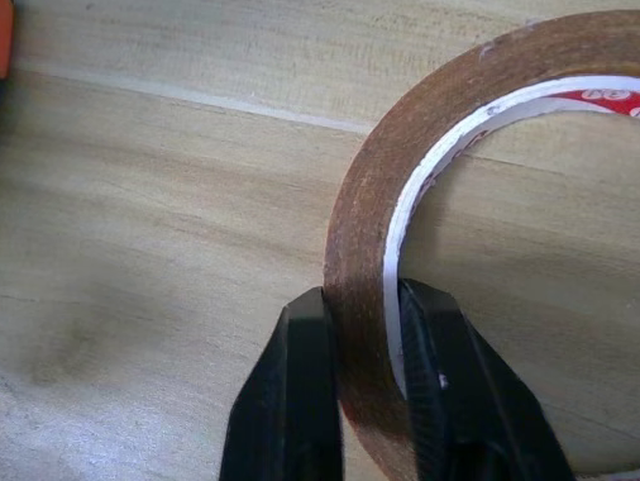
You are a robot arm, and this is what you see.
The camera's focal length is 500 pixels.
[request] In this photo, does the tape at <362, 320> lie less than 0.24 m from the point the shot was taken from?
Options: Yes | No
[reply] Yes
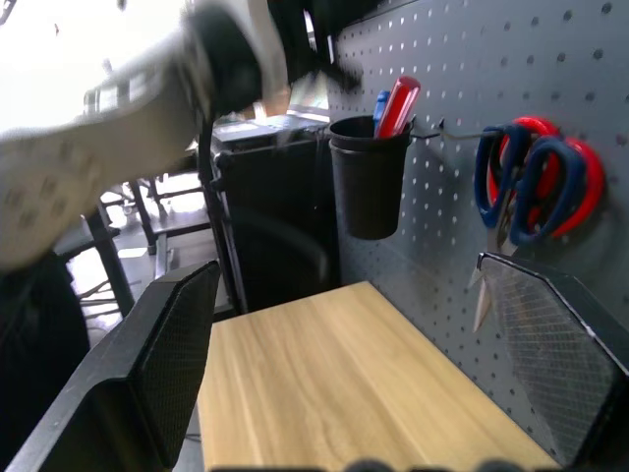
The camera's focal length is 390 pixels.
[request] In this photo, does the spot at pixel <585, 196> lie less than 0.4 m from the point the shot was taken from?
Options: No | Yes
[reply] Yes
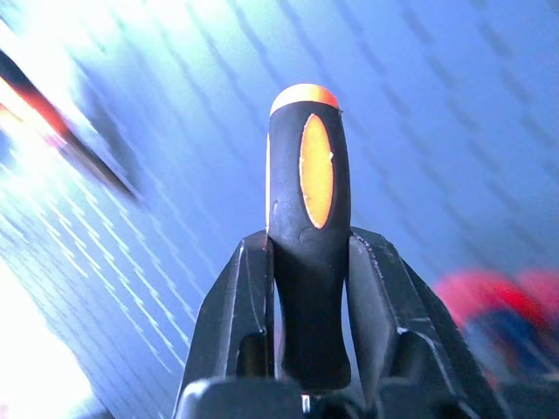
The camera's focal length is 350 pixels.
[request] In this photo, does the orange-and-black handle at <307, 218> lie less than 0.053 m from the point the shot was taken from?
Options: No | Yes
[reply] No
